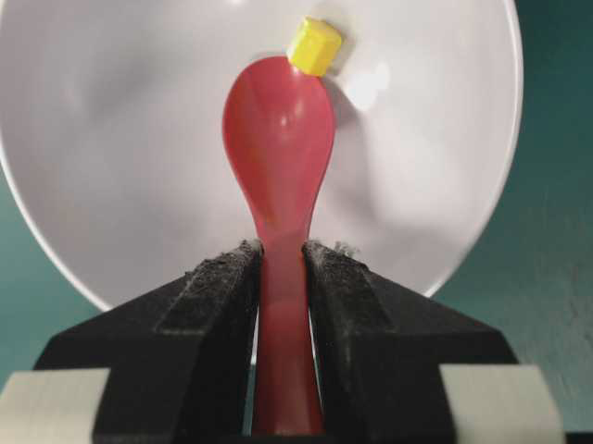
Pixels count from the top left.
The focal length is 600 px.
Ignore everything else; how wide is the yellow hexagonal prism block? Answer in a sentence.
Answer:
A gripper closing on the yellow hexagonal prism block needs an opening of about 1.6 cm.
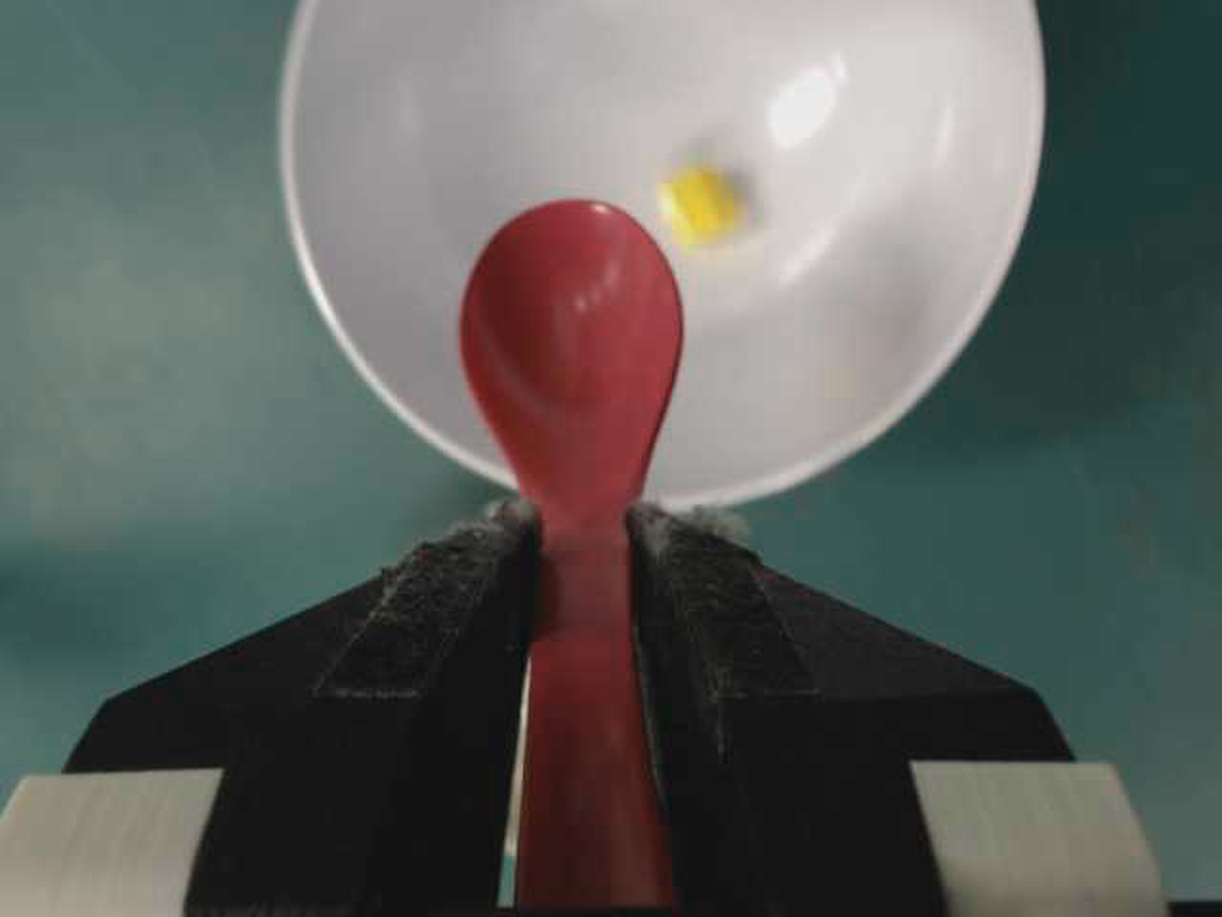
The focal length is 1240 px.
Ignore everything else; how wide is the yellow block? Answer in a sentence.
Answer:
A gripper closing on the yellow block needs an opening of about 1.7 cm.
